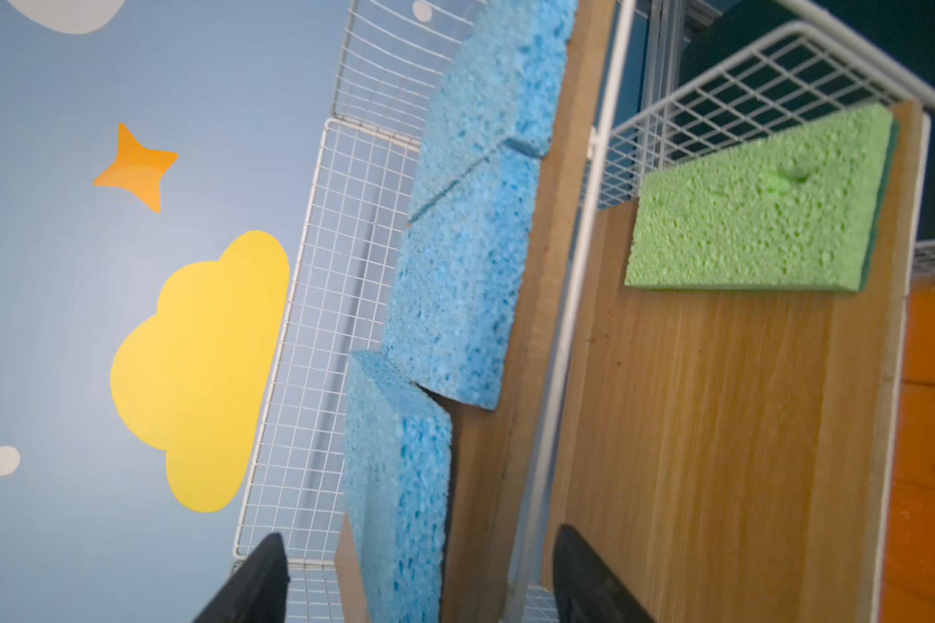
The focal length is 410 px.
**Question:** If the green sponge seen at (762, 217) should be pushed away from the light blue sponge seen at (397, 424), do the fingers go on its left or right side in the camera image?
**Answer:** Left.

**Question:** If a person looks straight into the lens, is the green sponge seen at (762, 217) on their right side relative to the light blue sponge seen at (397, 424)?
**Answer:** No.

**Question:** Would a student be correct in claiming the camera is closer to the green sponge seen at (762, 217) than to the light blue sponge seen at (397, 424)?
**Answer:** No.

**Question:** Moving straight at a fixed speed, which of the green sponge seen at (762, 217) or the light blue sponge seen at (397, 424) would take the camera more seconds to touch?
**Answer:** The green sponge.

